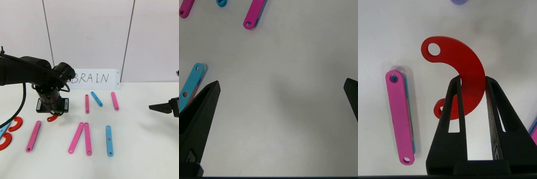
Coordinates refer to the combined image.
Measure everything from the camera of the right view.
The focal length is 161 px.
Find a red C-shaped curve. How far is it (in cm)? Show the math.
Pixel: (463, 74)
Edges: (435, 36), (480, 99)
Size in pixels = √((480 - 435)² + (99 - 36)²) = 77 px
Real size ≈ 5.9 cm
Distance = focal length · real size / size in pixels = 161 · 5.9 / 77 = 12.3 cm
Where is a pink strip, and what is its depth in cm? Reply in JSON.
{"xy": [400, 116], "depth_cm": 19.1}
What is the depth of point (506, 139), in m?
0.075
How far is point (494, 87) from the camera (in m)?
0.114
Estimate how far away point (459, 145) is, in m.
0.073
